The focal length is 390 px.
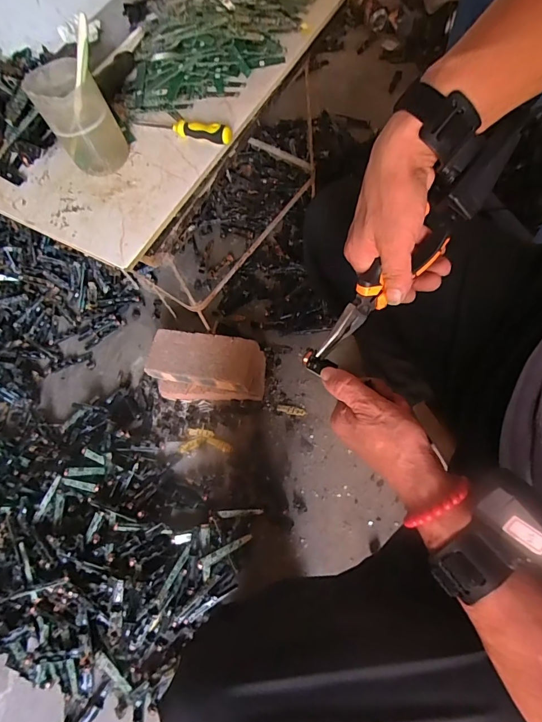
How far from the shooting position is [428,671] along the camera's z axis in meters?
0.248

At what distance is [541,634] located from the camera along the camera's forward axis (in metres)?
0.231

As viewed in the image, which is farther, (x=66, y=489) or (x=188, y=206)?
(x=66, y=489)

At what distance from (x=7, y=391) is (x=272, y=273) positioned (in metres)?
0.628

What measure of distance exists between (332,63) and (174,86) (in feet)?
2.369

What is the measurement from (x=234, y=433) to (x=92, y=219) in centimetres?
46.5

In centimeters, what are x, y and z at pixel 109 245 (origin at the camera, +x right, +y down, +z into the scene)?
(-19.0, -13.6, 46.3)

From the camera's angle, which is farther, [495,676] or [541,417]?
[541,417]

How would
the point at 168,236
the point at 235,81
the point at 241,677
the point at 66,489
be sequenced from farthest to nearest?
the point at 66,489
the point at 235,81
the point at 168,236
the point at 241,677

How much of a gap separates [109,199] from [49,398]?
1.766 ft

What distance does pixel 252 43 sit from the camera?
0.525 meters

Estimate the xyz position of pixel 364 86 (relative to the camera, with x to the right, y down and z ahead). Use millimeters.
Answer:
(238, -701, 1004)

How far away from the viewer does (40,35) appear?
44.43 inches

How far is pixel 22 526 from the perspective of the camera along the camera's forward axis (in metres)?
0.697

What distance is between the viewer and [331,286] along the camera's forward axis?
1.643ft

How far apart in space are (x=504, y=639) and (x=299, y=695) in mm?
129

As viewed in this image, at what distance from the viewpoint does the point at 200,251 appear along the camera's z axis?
3.192 ft

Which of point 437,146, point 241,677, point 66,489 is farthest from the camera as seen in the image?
point 66,489

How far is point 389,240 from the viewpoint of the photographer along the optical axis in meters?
0.300

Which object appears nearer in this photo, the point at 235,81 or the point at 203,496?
the point at 235,81

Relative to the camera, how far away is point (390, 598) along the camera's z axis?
0.296 meters

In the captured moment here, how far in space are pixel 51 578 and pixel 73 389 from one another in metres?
0.375

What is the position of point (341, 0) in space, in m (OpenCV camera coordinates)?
(0.102, -0.521, 0.567)
